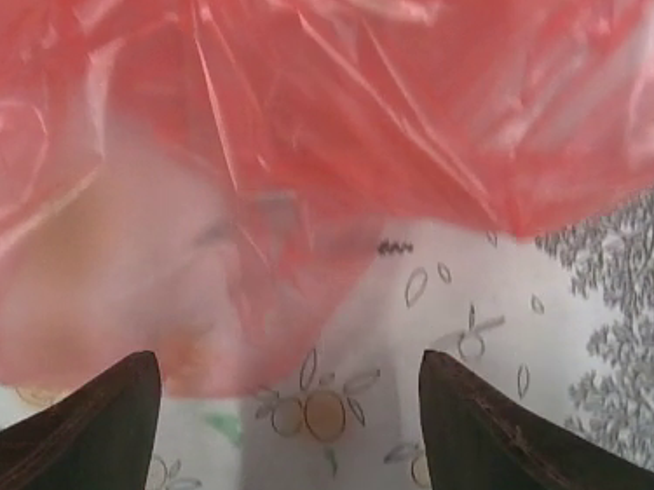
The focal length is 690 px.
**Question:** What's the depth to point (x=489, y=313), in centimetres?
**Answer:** around 17.6 centimetres

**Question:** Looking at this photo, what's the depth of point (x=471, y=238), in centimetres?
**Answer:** around 18.1 centimetres

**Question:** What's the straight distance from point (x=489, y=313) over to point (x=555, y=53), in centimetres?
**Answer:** around 8.0 centimetres

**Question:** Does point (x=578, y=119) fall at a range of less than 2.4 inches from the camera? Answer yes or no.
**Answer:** no

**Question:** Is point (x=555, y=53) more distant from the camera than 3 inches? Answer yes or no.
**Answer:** yes

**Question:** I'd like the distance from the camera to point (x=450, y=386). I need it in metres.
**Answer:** around 0.124 metres

